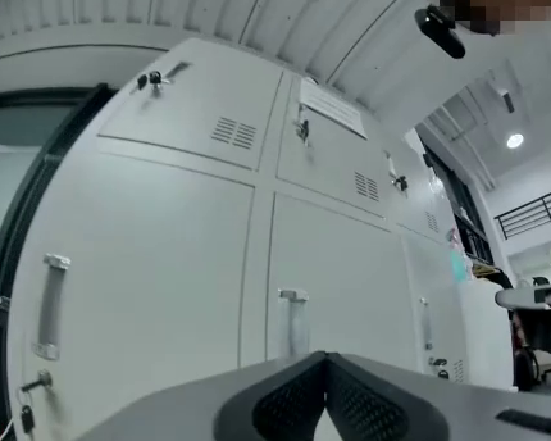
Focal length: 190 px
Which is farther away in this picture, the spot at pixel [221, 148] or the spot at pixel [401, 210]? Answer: spot at pixel [401, 210]
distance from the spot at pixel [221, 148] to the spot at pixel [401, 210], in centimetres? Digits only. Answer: 42.6
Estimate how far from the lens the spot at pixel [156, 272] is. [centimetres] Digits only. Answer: 20.5
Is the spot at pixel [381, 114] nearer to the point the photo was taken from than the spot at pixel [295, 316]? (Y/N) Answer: N
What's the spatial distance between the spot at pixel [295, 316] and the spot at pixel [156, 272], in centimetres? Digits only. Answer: 17.2
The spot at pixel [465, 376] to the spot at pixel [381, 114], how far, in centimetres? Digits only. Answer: 189.6
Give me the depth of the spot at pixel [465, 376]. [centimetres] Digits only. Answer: 25.2
